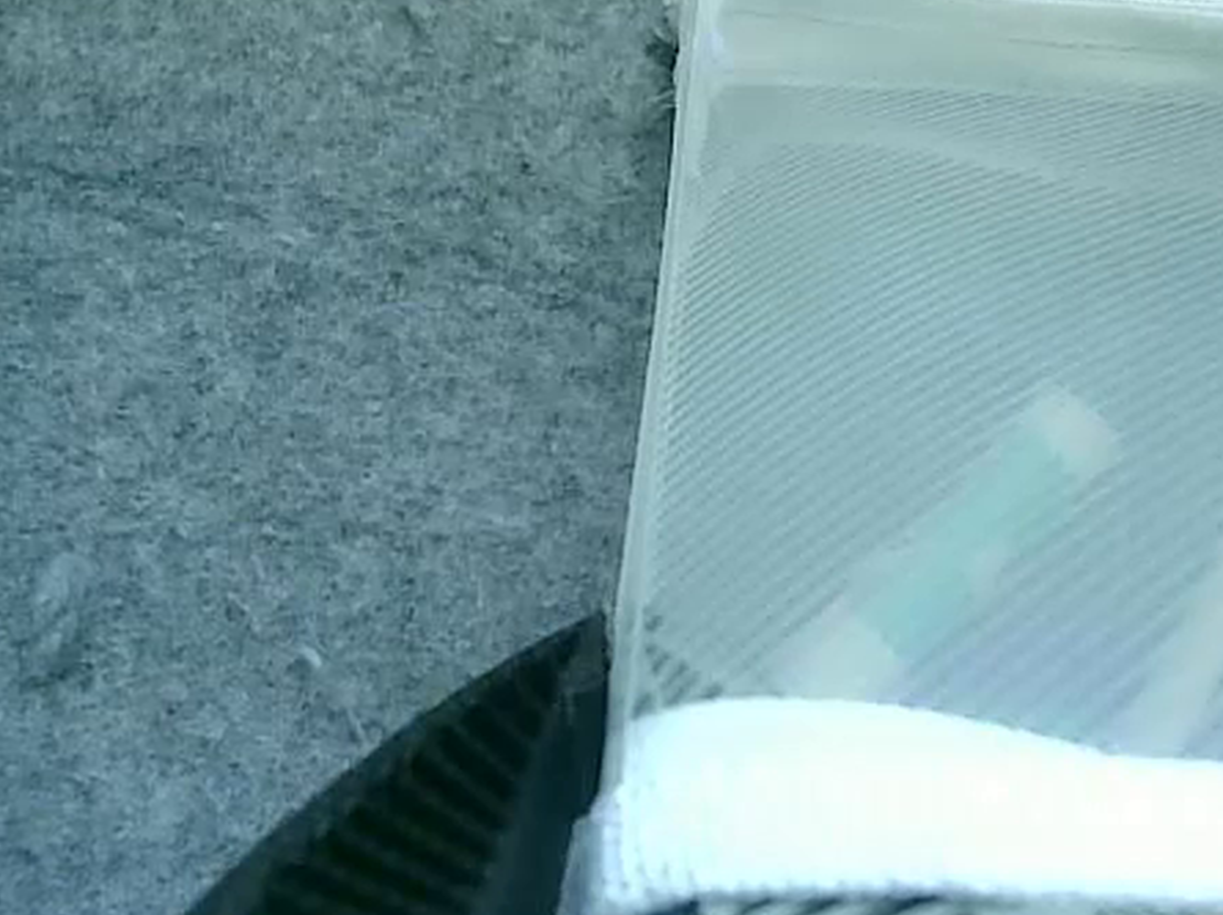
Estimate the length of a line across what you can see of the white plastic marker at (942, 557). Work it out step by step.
Physical span ≈ 1.9 cm
Edges: (910, 525), (983, 596)
Span in the image = √((983 - 910)² + (596 - 525)²) = 102 px
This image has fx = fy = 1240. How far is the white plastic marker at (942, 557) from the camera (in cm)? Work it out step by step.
Depth = focal length × physical span / span in the image = 1240 × 1.9 / 102 = 23.1 cm
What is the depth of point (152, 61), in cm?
25.5
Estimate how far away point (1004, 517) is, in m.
0.241
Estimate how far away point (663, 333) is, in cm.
25.1
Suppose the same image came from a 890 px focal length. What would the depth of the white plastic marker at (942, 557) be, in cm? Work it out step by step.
Depth = focal length × physical span / span in the image = 890 × 1.9 / 102 = 16.6 cm
